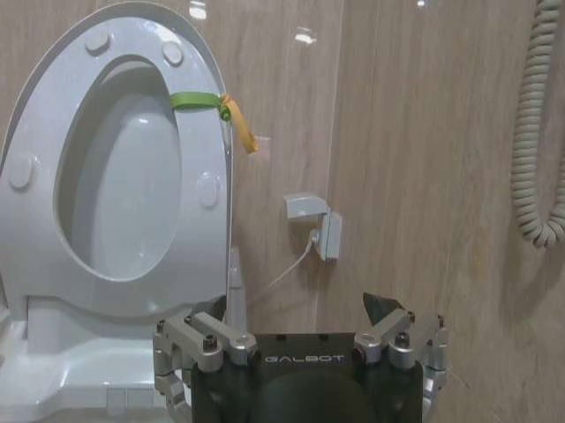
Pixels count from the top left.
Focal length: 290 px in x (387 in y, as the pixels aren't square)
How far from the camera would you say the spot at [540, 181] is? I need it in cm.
Somewhere near 27.0 cm.
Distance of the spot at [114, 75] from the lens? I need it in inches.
About 19.9 in from the camera.
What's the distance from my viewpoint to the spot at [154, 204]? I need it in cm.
About 56.0 cm from the camera.
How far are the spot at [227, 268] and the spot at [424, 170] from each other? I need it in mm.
Estimated: 355 mm.
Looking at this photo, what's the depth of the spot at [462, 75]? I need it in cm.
Roughly 40.3 cm.
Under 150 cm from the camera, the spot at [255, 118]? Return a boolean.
True
